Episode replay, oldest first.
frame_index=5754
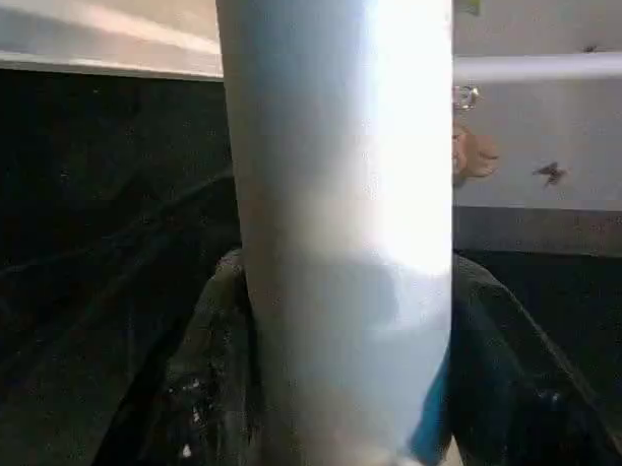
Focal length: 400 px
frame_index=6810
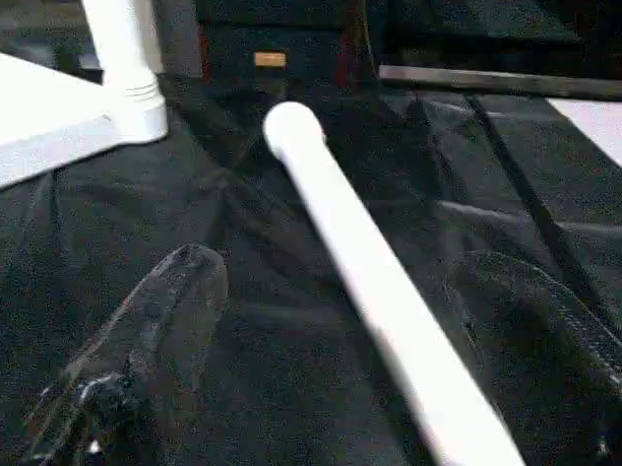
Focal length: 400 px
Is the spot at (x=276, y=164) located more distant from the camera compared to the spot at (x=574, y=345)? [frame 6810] yes
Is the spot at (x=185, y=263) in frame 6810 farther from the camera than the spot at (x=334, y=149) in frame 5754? yes
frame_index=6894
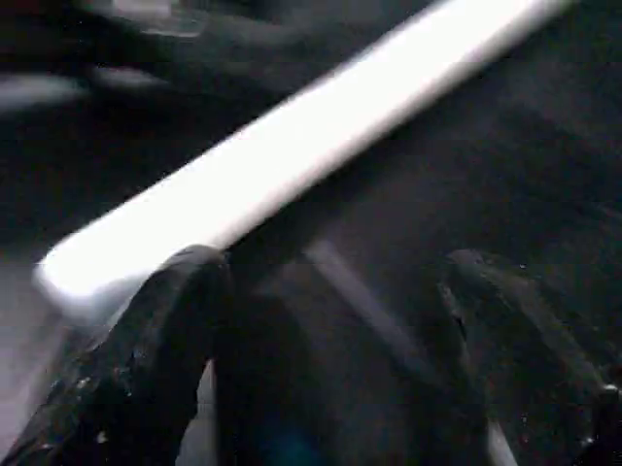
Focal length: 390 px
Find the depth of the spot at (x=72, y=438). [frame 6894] 1.8 inches
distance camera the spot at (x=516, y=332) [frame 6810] 3.1 inches
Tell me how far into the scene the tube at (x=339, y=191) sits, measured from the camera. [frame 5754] 2.5 inches
